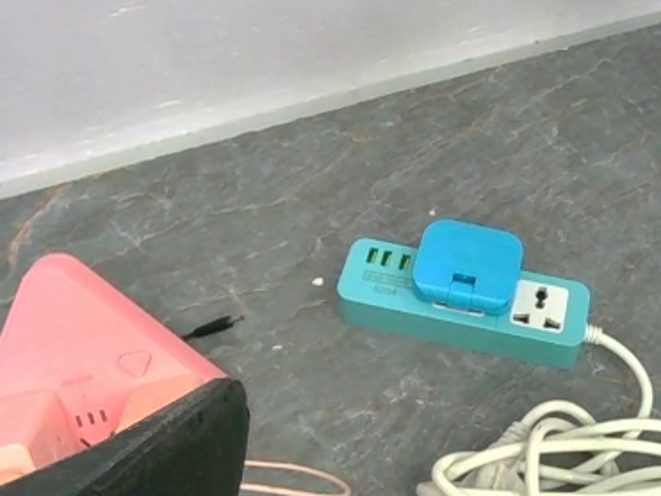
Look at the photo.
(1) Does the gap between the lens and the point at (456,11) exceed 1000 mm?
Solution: no
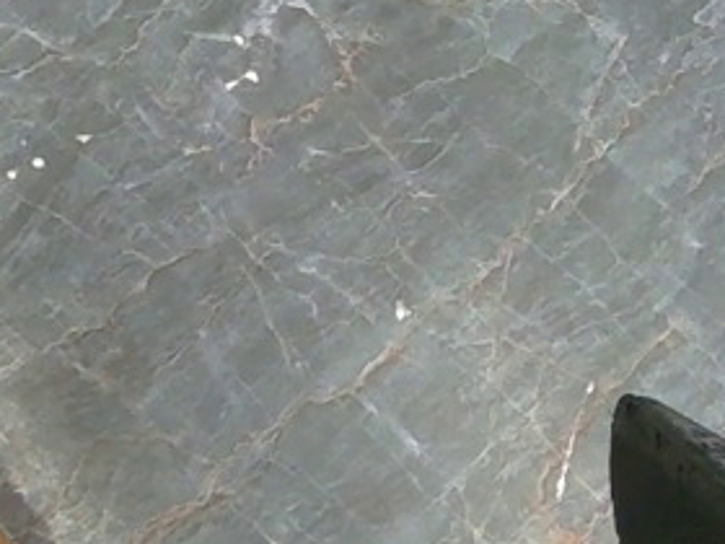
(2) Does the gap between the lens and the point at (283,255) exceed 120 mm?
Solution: yes
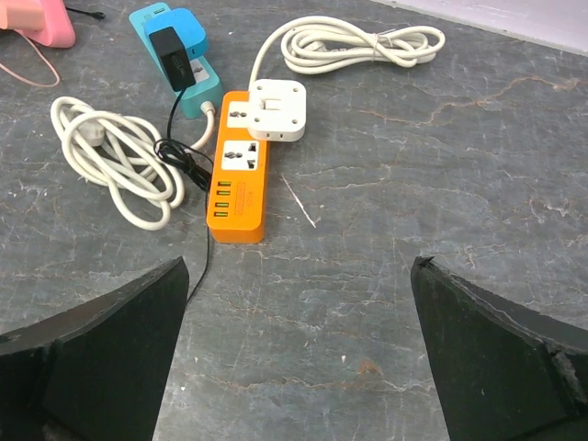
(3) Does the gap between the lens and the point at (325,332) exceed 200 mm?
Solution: yes
